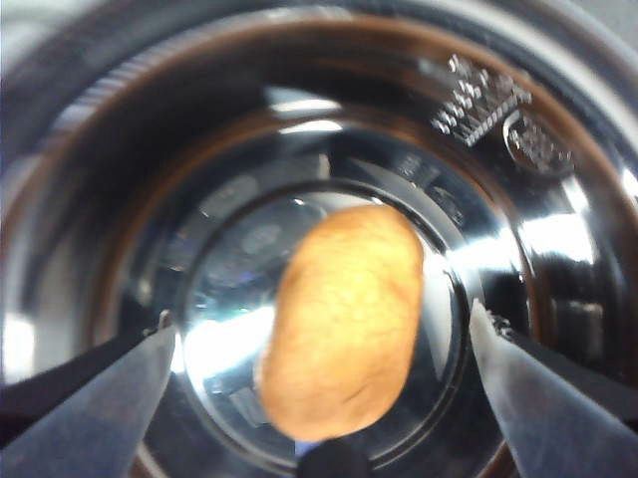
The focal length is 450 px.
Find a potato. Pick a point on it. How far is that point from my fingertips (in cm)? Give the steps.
Where the fingertips would meet: at (326, 324), depth ≈ 13.4 cm
Potato: at (344, 319), depth ≈ 14.1 cm
Forward = object depth − fingertip depth = 14.1 − 13.4 = 0.7 cm
Right of the fingertips ≈ 0.6 cm
Down from the fingertips ≈ 0.0 cm
Total distance = √(forward² + right² + down²) = √(0.7² + 0.6² + 0.0²) = 0.9 cm
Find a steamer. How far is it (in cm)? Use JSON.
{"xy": [518, 230], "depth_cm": 17.8}
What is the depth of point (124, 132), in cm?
14.7
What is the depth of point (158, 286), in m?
0.20
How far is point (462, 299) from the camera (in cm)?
21.2
